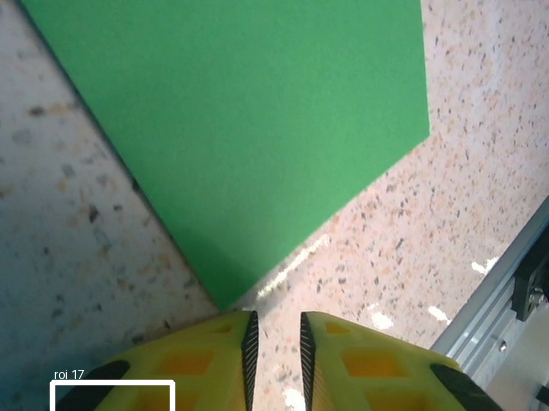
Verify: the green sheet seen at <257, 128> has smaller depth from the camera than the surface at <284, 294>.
Yes.
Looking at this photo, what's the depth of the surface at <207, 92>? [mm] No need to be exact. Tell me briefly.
Maybe 68 mm.
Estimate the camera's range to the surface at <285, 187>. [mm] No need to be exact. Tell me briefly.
Somewhere near 89 mm.
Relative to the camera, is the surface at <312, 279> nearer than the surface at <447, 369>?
No.
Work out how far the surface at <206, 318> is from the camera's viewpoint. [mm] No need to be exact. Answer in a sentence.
I'd say 86 mm.
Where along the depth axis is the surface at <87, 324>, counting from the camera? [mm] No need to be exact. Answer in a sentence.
The camera is 67 mm from the surface at <87, 324>.
